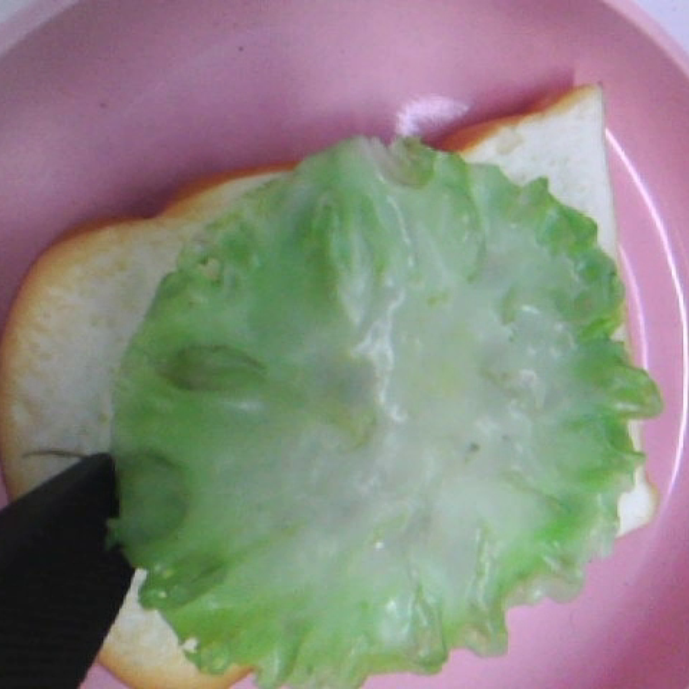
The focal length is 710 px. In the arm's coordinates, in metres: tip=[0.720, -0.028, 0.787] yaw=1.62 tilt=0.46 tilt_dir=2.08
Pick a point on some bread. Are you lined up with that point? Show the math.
Bread: at (85, 294)
Spot straight below the gripper: (377, 462)
Error right in the picture ≈ -0.049 m
Error up in the picture ≈ 0.032 m
Picture right, in the arm's axes = (cos(yaw), sin(yaw)) = (cos(1.62), sin(1.62)) = (-0.049, 0.999)
Picture up, in the arm's axes = (-sin(yaw), cos(yaw)) = (-0.999, -0.049)
Move = error right × picture right + error up × picture up = -0.049 × (-0.049, 0.999) + 0.032 × (-0.999, -0.049) = (-0.030, -0.051) m
Target = tip + move = (0.720, -0.028) + (-0.030, -0.051) = (0.690, -0.079) m
Length of the move = √((-0.030)² + (-0.051)²) = 0.059 m
Lined up (within 0.02 m)? 0.059 ≥ 0.02, so no
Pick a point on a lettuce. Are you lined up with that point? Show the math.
Lettuce: at (379, 394)
Spot straight below the gripper: (377, 462)
Error right in the picture ≈ 0.000 m
Error up in the picture ≈ 0.013 m
Picture right, in the arm's axes = (cos(yaw), sin(yaw)) = (cos(1.62), sin(1.62)) = (-0.049, 0.999)
Picture up, in the arm's axes = (-sin(yaw), cos(yaw)) = (-0.999, -0.049)
Move = error right × picture right + error up × picture up = 0.000 × (-0.049, 0.999) + 0.013 × (-0.999, -0.049) = (-0.013, -0.001) m
Target = tip + move = (0.720, -0.028) + (-0.013, -0.001) = (0.707, -0.029) m
Length of the move = √((-0.013)² + (-0.001)²) = 0.013 m
Lined up (within 0.02 m)? 0.013 < 0.02, so yes
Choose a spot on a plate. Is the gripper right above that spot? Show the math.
Plate: at (101, 104)
Spot straight below the gripper: (377, 462)
Error right in the picture ≈ -0.045 m
Error up in the picture ≈ 0.065 m
Picture right, in the arm's axes = (cos(yaw), sin(yaw)) = (cos(1.62), sin(1.62)) = (-0.049, 0.999)
Picture up, in the arm's axes = (-sin(yaw), cos(yaw)) = (-0.999, -0.049)
Move = error right × picture right + error up × picture up = -0.045 × (-0.049, 0.999) + 0.065 × (-0.999, -0.049) = (-0.063, -0.048) m
Target = tip + move = (0.720, -0.028) + (-0.063, -0.048) = (0.657, -0.076) m
Length of the move = √((-0.063)² + (-0.048)²) = 0.079 m
Lined up (within 0.02 m)? 0.079 ≥ 0.02, so no
